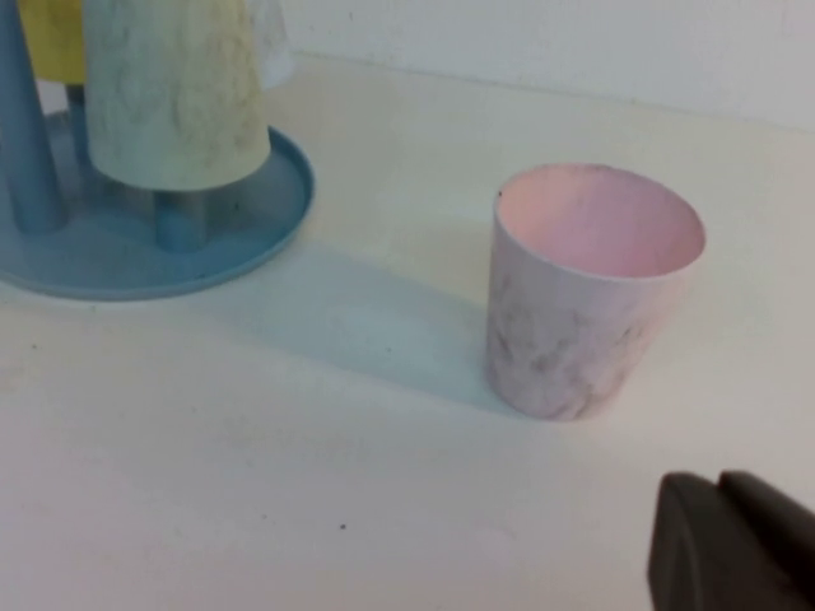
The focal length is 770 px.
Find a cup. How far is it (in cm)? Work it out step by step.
Position in the image: (599, 247)
Endpoints: (588, 417), (603, 165)
Span in the image = sqrt((603 - 588)^2 + (417 - 165)^2) = 252 px
True span ≈ 10.1 cm
Depth = focal length * true span / span in the image = 770 * 10.1 / 252 = 30.9 cm
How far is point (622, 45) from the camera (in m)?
0.53
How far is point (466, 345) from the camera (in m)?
0.35
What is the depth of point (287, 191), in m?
0.43
